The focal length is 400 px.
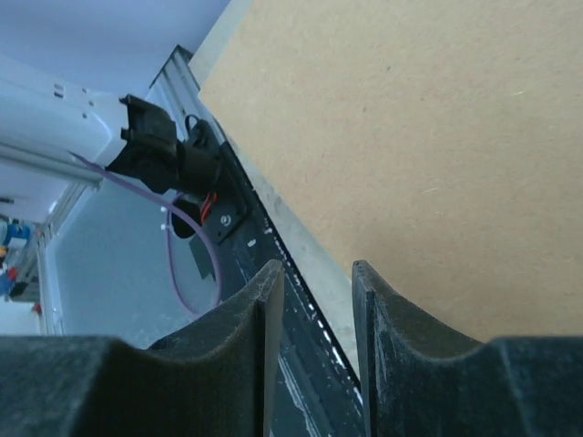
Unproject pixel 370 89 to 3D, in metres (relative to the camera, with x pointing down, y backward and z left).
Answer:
(-0.060, -0.182, -0.037)

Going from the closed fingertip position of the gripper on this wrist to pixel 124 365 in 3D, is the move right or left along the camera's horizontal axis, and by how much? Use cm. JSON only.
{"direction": "left", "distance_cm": 2.5}

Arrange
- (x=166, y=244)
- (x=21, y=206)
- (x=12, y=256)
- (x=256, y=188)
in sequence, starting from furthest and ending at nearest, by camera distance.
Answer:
(x=12, y=256) > (x=21, y=206) > (x=166, y=244) > (x=256, y=188)

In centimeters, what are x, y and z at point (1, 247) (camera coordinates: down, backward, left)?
(8.3, -118.8, 82.9)

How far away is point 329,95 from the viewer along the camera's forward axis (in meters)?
0.195

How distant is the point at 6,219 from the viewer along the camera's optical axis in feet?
3.420

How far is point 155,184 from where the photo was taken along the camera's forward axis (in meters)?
0.490

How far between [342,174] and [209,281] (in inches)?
14.64

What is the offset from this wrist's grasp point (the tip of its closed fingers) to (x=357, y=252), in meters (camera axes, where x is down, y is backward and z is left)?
(-0.002, -0.036, -0.021)

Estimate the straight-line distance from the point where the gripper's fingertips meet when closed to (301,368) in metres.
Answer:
0.285

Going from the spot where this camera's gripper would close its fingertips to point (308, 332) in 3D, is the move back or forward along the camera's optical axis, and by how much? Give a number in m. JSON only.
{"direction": "forward", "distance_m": 0.255}

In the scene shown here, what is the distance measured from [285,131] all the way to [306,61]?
0.121 ft

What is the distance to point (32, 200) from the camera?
100.7 centimetres

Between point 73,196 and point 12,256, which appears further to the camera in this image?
point 12,256

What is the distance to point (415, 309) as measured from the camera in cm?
9.3

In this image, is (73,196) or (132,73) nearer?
(132,73)

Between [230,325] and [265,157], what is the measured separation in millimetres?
146

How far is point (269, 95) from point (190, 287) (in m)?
0.389

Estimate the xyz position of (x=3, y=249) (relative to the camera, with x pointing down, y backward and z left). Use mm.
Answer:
(91, -1196, 830)

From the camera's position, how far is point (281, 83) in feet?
0.696

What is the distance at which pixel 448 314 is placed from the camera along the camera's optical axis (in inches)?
6.22

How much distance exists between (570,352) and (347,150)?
0.163 metres

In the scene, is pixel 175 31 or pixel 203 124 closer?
pixel 203 124

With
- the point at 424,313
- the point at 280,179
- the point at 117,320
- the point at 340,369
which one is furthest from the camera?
the point at 117,320

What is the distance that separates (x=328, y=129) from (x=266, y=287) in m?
0.109

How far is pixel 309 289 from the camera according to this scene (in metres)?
0.417

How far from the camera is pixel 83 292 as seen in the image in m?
0.770
